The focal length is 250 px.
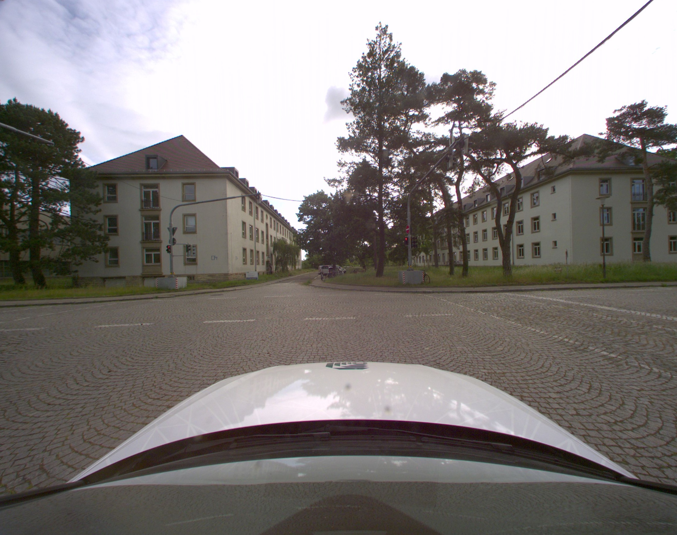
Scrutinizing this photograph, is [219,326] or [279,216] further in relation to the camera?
[279,216]

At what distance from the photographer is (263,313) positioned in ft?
28.3

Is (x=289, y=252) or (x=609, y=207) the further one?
(x=289, y=252)

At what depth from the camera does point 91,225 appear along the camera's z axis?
2528 cm

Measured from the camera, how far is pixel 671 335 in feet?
17.1

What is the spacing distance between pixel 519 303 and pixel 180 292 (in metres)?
20.4

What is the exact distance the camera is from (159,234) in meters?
27.9

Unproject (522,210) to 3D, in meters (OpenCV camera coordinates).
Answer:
(26.65, -8.08, 37.63)

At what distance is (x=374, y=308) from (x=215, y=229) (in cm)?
2514

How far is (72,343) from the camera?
5622mm

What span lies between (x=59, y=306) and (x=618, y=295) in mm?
26448

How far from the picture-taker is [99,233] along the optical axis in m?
27.7

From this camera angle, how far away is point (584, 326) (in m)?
6.02

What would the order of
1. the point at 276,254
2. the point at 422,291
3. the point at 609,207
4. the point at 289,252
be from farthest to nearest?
the point at 276,254 → the point at 289,252 → the point at 609,207 → the point at 422,291

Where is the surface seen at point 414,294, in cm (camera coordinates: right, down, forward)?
(376, 148, 1330)

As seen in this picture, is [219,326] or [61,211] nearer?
[219,326]

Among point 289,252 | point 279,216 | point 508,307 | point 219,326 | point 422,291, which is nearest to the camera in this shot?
point 219,326

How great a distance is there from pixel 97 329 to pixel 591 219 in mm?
43199

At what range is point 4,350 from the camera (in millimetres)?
5227

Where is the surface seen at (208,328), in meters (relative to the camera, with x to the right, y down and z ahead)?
(-3.56, 1.63, 6.70)

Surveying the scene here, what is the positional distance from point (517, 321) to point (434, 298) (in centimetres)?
455

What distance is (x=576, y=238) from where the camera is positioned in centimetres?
2978

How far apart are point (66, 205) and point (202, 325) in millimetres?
30097
